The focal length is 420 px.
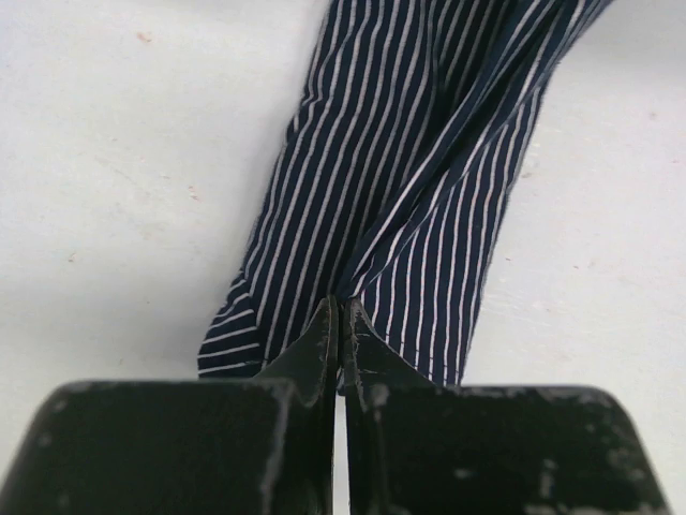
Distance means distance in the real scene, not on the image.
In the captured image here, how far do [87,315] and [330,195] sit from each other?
0.131m

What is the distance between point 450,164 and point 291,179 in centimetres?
7.3

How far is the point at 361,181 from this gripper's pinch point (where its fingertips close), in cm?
7.2

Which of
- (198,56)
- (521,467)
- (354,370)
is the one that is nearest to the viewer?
(521,467)

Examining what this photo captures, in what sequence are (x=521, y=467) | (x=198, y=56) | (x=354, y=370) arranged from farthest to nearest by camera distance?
(x=198, y=56) > (x=354, y=370) > (x=521, y=467)

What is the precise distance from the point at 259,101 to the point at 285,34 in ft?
0.106

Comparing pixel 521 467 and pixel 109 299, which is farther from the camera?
pixel 109 299

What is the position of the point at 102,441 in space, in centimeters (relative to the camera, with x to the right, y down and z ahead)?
(-1.9, 1.4, 3.2)

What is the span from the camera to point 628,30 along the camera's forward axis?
0.192 metres

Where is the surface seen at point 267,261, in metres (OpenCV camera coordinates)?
(-0.037, 0.000, 0.197)

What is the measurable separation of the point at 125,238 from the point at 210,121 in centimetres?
6.8

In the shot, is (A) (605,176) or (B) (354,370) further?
(A) (605,176)

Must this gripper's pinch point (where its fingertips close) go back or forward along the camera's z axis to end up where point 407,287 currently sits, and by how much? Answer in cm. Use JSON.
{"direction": "forward", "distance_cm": 4.8}

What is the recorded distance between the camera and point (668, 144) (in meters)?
0.196

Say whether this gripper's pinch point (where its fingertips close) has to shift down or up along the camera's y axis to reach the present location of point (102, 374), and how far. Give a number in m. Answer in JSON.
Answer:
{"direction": "down", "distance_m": 0.038}

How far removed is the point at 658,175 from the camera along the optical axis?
19.7cm

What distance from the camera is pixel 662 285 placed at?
0.201m

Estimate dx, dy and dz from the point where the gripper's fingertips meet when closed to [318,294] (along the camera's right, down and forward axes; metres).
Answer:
(-0.011, -0.002, 0.051)

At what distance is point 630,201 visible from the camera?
0.198m

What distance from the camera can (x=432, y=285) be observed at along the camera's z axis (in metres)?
0.198

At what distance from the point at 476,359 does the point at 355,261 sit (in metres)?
0.077

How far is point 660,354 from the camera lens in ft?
0.667

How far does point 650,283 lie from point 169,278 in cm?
23.1

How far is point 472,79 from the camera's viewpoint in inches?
7.53

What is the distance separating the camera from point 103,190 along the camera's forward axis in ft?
0.643

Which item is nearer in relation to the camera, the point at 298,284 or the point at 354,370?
the point at 354,370

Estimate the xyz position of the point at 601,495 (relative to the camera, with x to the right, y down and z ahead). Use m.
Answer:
(0.018, 0.017, 0.030)
